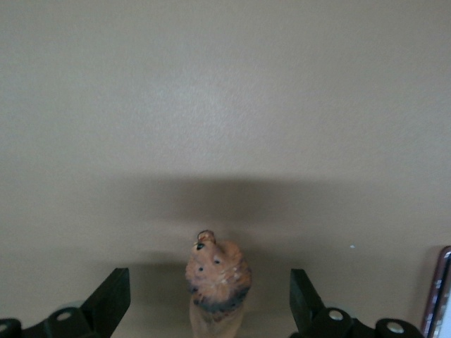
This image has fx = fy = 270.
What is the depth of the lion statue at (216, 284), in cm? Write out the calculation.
True size ≈ 3.1 cm
Endpoints: (187, 284), (251, 284)
Size in the image = 251 - 187 = 64 px
Depth = focal length * true size / size in the image = 270 * 3.1 / 64 = 13.1 cm
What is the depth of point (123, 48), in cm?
18.3
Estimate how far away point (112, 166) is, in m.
0.189
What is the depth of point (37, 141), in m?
0.186
